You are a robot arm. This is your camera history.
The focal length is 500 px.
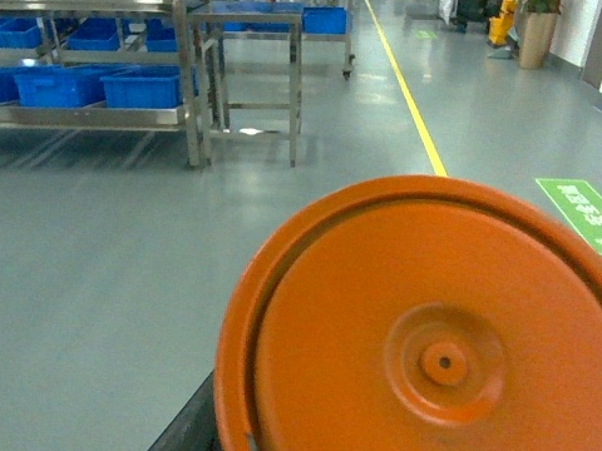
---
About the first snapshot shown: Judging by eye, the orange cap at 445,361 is 2.8 in from the camera.
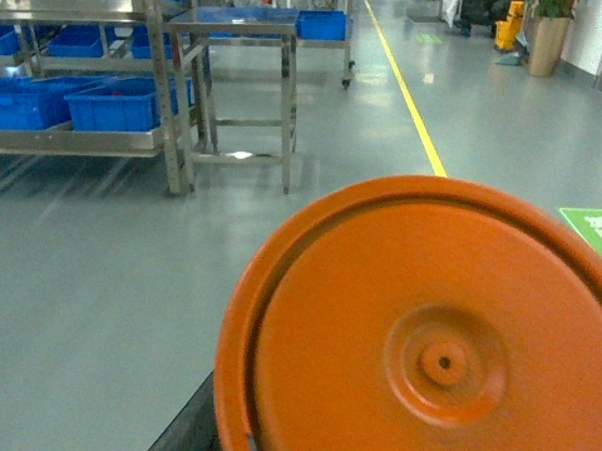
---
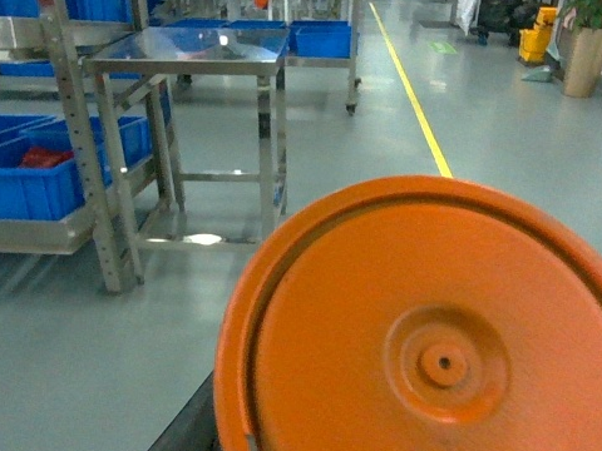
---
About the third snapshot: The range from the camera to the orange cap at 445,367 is 2.8 in.
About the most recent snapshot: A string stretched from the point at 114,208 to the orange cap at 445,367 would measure 70.5 in.
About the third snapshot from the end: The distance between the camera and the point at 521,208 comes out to 3.0 in.
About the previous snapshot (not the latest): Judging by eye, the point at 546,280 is 2.6 in from the camera.
